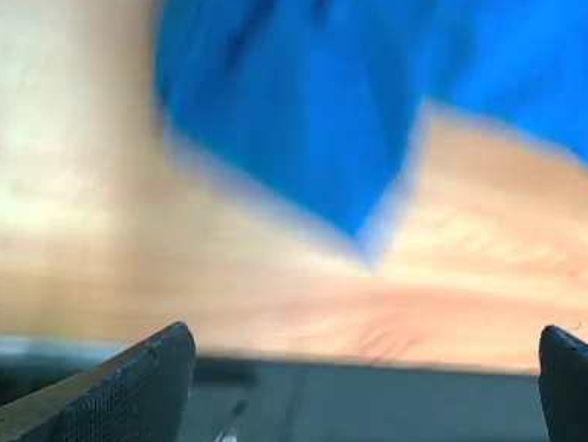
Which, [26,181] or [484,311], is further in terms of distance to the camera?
[484,311]

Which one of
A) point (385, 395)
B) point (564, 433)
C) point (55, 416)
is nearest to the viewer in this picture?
point (55, 416)

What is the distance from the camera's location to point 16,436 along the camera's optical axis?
3.20 inches

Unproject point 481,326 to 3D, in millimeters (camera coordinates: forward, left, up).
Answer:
(344, -112, -63)

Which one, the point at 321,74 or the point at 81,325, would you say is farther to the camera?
the point at 81,325

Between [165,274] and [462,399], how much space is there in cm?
20.0

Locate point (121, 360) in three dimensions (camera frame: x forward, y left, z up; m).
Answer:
(0.118, 0.033, -0.027)

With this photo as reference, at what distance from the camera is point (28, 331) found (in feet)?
0.93

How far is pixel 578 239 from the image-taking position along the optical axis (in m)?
0.34

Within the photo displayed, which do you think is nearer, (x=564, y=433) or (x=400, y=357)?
(x=564, y=433)

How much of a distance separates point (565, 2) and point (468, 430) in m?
0.26

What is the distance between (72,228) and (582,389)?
0.22 meters

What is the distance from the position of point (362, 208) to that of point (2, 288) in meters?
0.17

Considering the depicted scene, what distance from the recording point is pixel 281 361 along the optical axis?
1.050 feet

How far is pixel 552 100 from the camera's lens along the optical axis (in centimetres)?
29.3

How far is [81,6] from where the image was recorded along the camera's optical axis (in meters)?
0.24

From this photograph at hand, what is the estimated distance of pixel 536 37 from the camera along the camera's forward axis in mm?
280

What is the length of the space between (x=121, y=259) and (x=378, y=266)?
12.6 cm

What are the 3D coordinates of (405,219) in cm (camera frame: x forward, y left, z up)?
(30.5, -5.8, 0.1)

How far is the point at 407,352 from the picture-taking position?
33.8cm

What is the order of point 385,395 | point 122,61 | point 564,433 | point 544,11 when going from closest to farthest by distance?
1. point 564,433
2. point 122,61
3. point 544,11
4. point 385,395

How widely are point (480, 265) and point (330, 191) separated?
0.338ft

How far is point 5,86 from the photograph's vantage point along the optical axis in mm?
245
